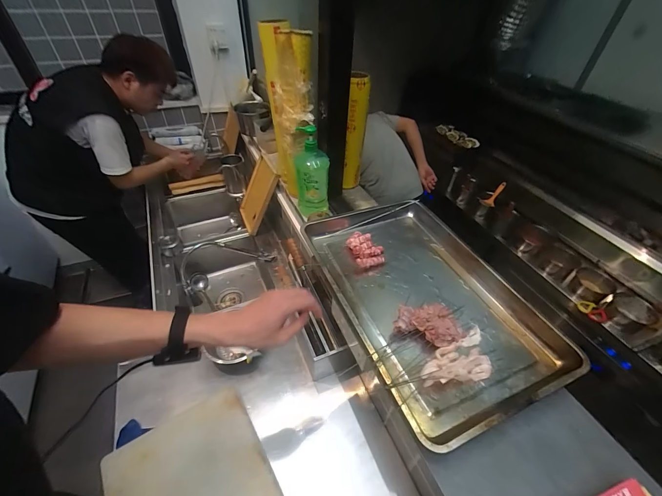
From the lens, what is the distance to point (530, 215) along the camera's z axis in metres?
1.484

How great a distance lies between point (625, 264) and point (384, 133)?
47.69 inches

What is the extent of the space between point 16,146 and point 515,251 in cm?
205.1

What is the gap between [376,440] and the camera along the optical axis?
2.386 ft

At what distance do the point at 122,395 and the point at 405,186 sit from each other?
4.524 ft

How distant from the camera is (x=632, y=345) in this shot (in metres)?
1.218

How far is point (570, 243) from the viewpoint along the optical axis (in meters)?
1.409

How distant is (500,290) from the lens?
2.391ft

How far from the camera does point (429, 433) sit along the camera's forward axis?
503mm

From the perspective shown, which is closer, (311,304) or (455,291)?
(311,304)

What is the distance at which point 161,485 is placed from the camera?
634mm

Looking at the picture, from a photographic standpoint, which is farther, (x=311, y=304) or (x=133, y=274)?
(x=133, y=274)

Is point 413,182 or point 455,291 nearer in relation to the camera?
point 455,291

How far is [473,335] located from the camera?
642mm

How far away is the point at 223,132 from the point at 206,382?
1.145 metres

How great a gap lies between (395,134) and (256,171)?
0.726 m

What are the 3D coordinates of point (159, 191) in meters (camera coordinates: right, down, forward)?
(-0.736, -0.242, 1.312)

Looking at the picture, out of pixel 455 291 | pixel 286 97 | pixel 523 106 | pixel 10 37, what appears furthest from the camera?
pixel 523 106

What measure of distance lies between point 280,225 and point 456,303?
72.1 cm

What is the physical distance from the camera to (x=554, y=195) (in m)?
1.475

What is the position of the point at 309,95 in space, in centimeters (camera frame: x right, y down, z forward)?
(-5.8, -40.8, 81.7)

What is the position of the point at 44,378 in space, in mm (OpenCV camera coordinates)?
(-640, 291, 682)

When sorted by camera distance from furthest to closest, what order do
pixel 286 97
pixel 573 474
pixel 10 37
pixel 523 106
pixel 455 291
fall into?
pixel 523 106 > pixel 10 37 > pixel 286 97 > pixel 455 291 > pixel 573 474
